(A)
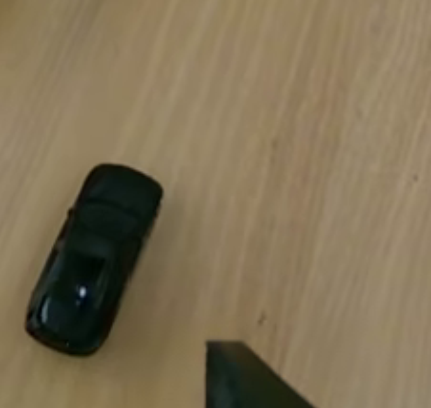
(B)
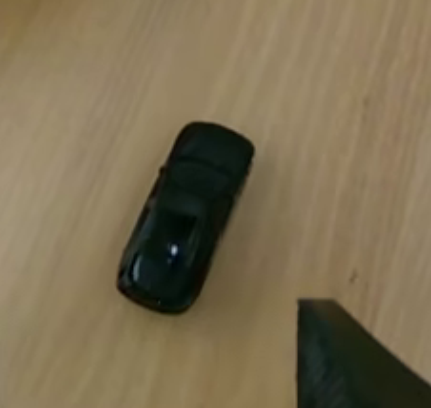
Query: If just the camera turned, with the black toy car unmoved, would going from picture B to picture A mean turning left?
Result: no
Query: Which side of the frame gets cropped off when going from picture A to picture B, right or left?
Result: right
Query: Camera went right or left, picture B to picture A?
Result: right
